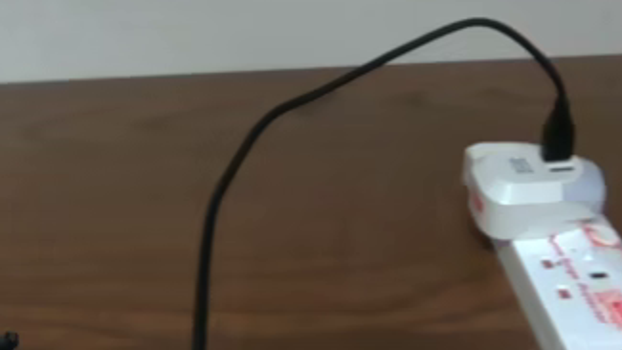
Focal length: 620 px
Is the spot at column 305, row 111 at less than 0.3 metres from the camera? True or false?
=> False.
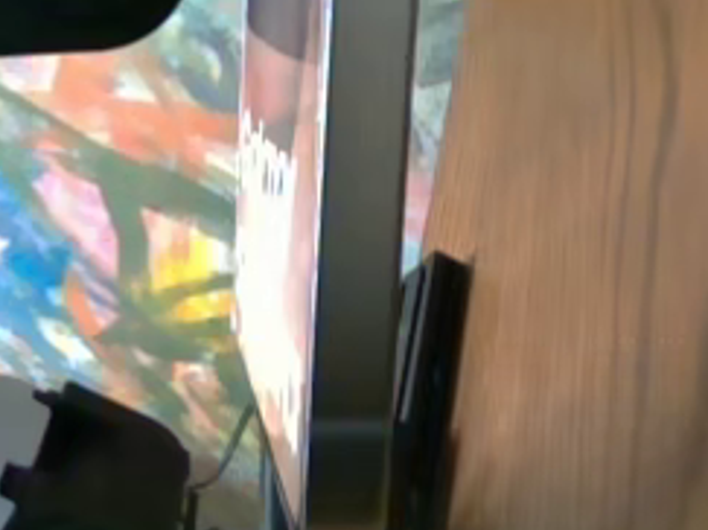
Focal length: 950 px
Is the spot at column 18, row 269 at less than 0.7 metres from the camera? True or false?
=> False.
